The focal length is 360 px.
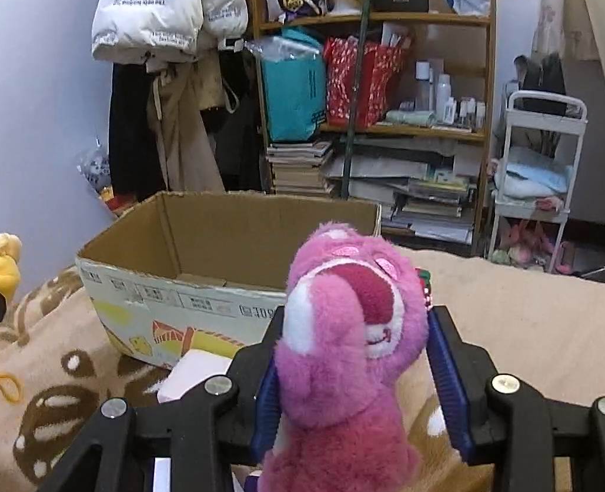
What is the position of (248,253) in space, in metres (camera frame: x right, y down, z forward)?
(-0.058, 0.008, 0.388)

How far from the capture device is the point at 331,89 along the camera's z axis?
96.9 cm

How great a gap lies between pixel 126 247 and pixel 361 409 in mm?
318

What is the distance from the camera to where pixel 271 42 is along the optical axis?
92.1cm

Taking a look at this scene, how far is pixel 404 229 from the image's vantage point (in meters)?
1.090

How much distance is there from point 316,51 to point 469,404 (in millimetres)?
1016

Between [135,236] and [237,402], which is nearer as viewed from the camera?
[237,402]

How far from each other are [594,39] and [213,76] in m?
1.196

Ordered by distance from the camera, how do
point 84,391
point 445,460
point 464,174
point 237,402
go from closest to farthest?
point 237,402 < point 445,460 < point 84,391 < point 464,174

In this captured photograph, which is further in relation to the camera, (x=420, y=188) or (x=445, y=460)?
(x=420, y=188)

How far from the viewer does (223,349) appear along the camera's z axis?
262mm

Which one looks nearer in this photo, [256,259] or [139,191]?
[256,259]

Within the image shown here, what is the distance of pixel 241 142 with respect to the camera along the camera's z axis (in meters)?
1.242

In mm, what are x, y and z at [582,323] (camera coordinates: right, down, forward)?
(288, 89, 291)

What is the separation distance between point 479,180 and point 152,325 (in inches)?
37.88

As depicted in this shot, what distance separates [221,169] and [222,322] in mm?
1082

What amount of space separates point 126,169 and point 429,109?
0.964m

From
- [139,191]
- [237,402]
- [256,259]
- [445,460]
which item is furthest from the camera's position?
[139,191]

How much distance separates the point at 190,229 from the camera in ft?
1.305

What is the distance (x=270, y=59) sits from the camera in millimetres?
915

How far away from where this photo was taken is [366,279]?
0.090 metres

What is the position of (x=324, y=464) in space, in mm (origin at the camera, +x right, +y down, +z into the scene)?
(3, 54, 78)

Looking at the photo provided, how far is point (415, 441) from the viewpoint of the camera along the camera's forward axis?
0.232 metres
